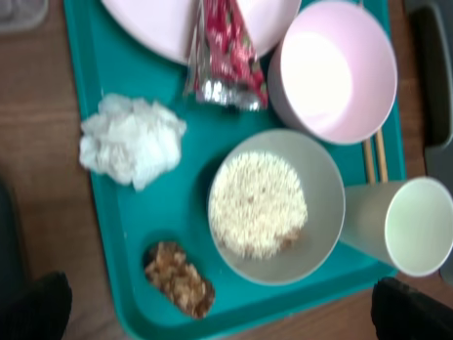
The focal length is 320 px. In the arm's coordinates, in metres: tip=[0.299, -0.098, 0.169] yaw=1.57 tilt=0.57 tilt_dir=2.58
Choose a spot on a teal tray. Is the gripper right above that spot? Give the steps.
Teal tray: at (153, 215)
Where the gripper would land: (151, 220)
Offset right in the picture ≈ 0.002 m
Offset up in the picture ≈ 0.004 m
Picture right, in the arm's axes = (cos(yaw), sin(yaw)) = (cos(1.57), sin(1.57)) = (0.001, 1.000)
Picture up, in the arm's axes = (-sin(yaw), cos(yaw)) = (-1.000, 0.001)
Move = offset right × picture right + offset up × picture up = 0.002 × (0.001, 1.000) + 0.004 × (-1.000, 0.001) = (-0.004, 0.002) m
Target = tip + move = (0.299, -0.098) + (-0.004, 0.002) = (0.295, -0.096) m
Length of the move = √((-0.004)² + 0.002²) = 0.004 m
Lined up (within 0.02 m)? 0.004 < 0.02, so yes
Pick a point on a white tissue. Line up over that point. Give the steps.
White tissue: at (134, 132)
Where the gripper would land: (151, 220)
Offset right in the picture ≈ -0.017 m
Offset up in the picture ≈ 0.067 m
Picture right, in the arm's axes = (cos(yaw), sin(yaw)) = (cos(1.57), sin(1.57)) = (0.001, 1.000)
Picture up, in the arm's axes = (-sin(yaw), cos(yaw)) = (-1.000, 0.001)
Move = offset right × picture right + offset up × picture up = -0.017 × (0.001, 1.000) + 0.067 × (-1.000, 0.001) = (-0.067, -0.017) m
Target = tip + move = (0.299, -0.098) + (-0.067, -0.017) = (0.232, -0.115) m
Length of the move = √((-0.067)² + (-0.017)²) = 0.069 m
Lined up to begin with (within 0.02 m)? 0.069 ≥ 0.02, so no
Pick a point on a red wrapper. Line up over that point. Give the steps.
Red wrapper: at (226, 78)
Where the gripper would land: (151, 220)
Offset right in the picture ≈ 0.047 m
Offset up in the picture ≈ 0.109 m
Picture right, in the arm's axes = (cos(yaw), sin(yaw)) = (cos(1.57), sin(1.57)) = (0.001, 1.000)
Picture up, in the arm's axes = (-sin(yaw), cos(yaw)) = (-1.000, 0.001)
Move = offset right × picture right + offset up × picture up = 0.047 × (0.001, 1.000) + 0.109 × (-1.000, 0.001) = (-0.109, 0.047) m
Target = tip + move = (0.299, -0.098) + (-0.109, 0.047) = (0.190, -0.051) m
Length of the move = √((-0.109)² + 0.047²) = 0.119 m
Lined up to begin with (within 0.02 m)? 0.119 ≥ 0.02, so no
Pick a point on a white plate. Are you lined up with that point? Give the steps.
White plate: at (155, 20)
Where the gripper would land: (151, 220)
Offset right in the picture ≈ 0.000 m
Offset up in the picture ≈ 0.164 m
Picture right, in the arm's axes = (cos(yaw), sin(yaw)) = (cos(1.57), sin(1.57)) = (0.001, 1.000)
Picture up, in the arm's axes = (-sin(yaw), cos(yaw)) = (-1.000, 0.001)
Move = offset right × picture right + offset up × picture up = 0.000 × (0.001, 1.000) + 0.164 × (-1.000, 0.001) = (-0.164, 0.000) m
Target = tip + move = (0.299, -0.098) + (-0.164, 0.000) = (0.135, -0.098) m
Length of the move = √((-0.164)² + 0.000²) = 0.164 m
Lined up (within 0.02 m)? 0.164 ≥ 0.02, so no
